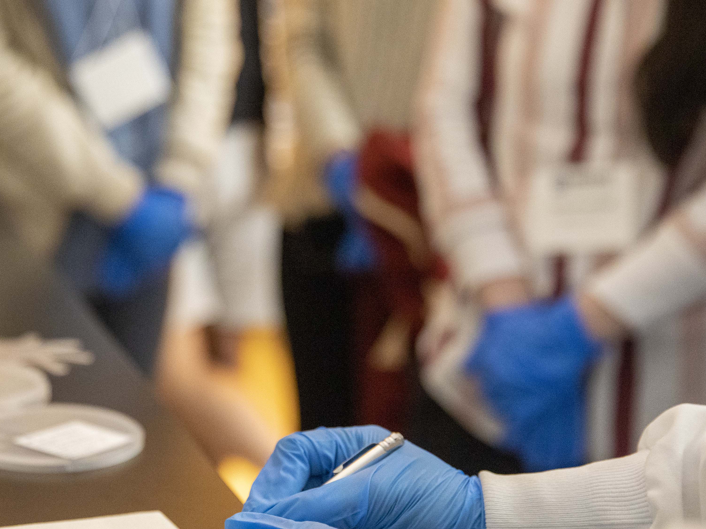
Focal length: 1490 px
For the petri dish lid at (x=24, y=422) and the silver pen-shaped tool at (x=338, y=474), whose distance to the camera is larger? My answer is the petri dish lid.
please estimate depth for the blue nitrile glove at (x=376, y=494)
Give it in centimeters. Approximately 80.6 centimeters.
